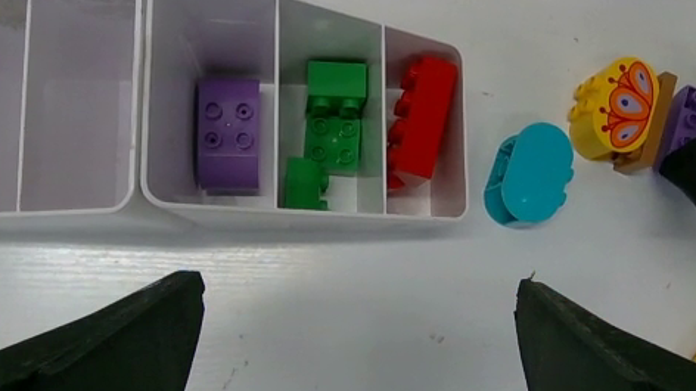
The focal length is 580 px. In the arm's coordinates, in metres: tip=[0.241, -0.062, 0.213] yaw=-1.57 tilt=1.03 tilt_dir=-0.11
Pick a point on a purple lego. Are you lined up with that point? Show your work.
Purple lego: at (226, 102)
Where the gripper would land if lowered vertically: (307, 298)
Offset right in the picture ≈ -0.048 m
Offset up in the picture ≈ 0.102 m
Picture right, in the arm's axes = (cos(yaw), sin(yaw)) = (cos(-1.57), sin(-1.57)) = (0.001, -1.000)
Picture up, in the arm's axes = (-sin(yaw), cos(yaw)) = (1.000, 0.001)
Move = offset right × picture right + offset up × picture up = -0.048 × (0.001, -1.000) + 0.102 × (1.000, 0.001) = (0.102, 0.048) m
Target = tip + move = (0.241, -0.062) + (0.102, 0.048) = (0.343, -0.014) m
Distance to move = √(0.102² + 0.048²) = 0.113 m
Lined up (within 0.02 m)? 0.113 ≥ 0.02, so no
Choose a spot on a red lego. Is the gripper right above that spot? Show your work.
Red lego: at (429, 80)
Where the gripper would land if lowered vertically: (307, 298)
Offset right in the picture ≈ 0.056 m
Offset up in the picture ≈ 0.113 m
Picture right, in the arm's axes = (cos(yaw), sin(yaw)) = (cos(-1.57), sin(-1.57)) = (0.001, -1.000)
Picture up, in the arm's axes = (-sin(yaw), cos(yaw)) = (1.000, 0.001)
Move = offset right × picture right + offset up × picture up = 0.056 × (0.001, -1.000) + 0.113 × (1.000, 0.001) = (0.113, -0.056) m
Target = tip + move = (0.241, -0.062) + (0.113, -0.056) = (0.354, -0.118) m
Distance to move = √(0.113² + (-0.056)²) = 0.126 m
Lined up (within 0.02 m)? 0.126 ≥ 0.02, so no
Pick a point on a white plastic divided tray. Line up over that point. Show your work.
White plastic divided tray: at (49, 102)
Where the gripper would land if lowered vertically: (307, 298)
Offset right in the picture ≈ -0.116 m
Offset up in the picture ≈ 0.079 m
Picture right, in the arm's axes = (cos(yaw), sin(yaw)) = (cos(-1.57), sin(-1.57)) = (0.001, -1.000)
Picture up, in the arm's axes = (-sin(yaw), cos(yaw)) = (1.000, 0.001)
Move = offset right × picture right + offset up × picture up = -0.116 × (0.001, -1.000) + 0.079 × (1.000, 0.001) = (0.079, 0.116) m
Target = tip + move = (0.241, -0.062) + (0.079, 0.116) = (0.320, 0.054) m
Distance to move = √(0.079² + 0.116²) = 0.140 m
Lined up before moving (within 0.02 m)? 0.140 ≥ 0.02, so no
